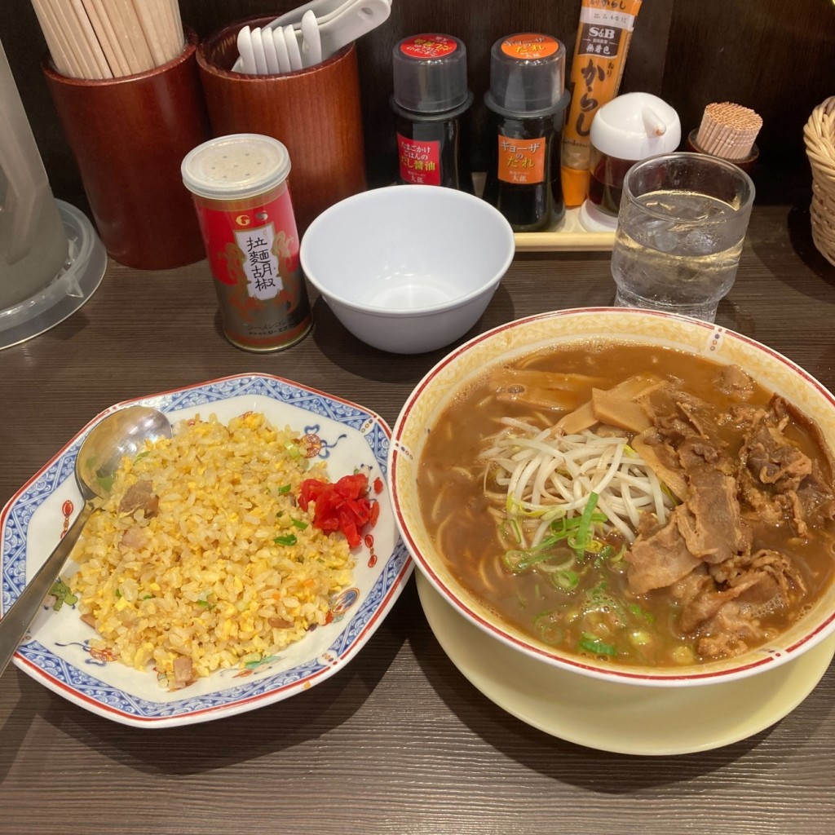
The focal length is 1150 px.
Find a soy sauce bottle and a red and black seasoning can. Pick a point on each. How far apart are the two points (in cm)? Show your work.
Soy sauce bottle: at (526, 130), depth ≈ 69.5 cm
Red and black seasoning can: at (250, 239), depth ≈ 63.1 cm
Difference across the image ≈ 17.4 cm
Depth difference = 69.5 - 63.1 = 6.4 cm
Total distance = √(difference across the image² + depth difference²) = √(17.4² + 6.4²) = 18.5 cm
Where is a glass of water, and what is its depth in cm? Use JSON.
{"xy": [680, 233], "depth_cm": 64.2}
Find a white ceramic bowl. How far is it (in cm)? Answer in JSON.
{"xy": [408, 264], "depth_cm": 71.8}
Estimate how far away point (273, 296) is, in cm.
66.4
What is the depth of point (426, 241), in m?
0.713
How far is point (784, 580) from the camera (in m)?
0.509
